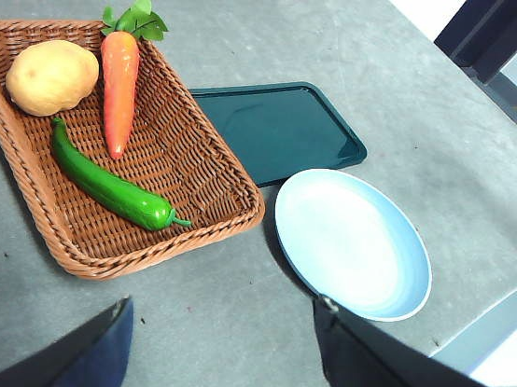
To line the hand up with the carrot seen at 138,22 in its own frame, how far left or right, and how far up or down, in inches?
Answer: 4 left; 5 up
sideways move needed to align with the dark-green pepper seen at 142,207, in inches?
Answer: 3 left
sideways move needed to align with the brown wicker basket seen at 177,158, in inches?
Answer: 2 left
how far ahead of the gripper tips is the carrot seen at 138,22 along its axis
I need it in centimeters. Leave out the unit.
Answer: 38
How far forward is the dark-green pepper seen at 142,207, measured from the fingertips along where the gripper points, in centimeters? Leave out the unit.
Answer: 24
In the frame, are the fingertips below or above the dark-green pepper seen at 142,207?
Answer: below
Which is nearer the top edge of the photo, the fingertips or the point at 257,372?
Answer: the fingertips
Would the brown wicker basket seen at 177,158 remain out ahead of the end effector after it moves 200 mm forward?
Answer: yes
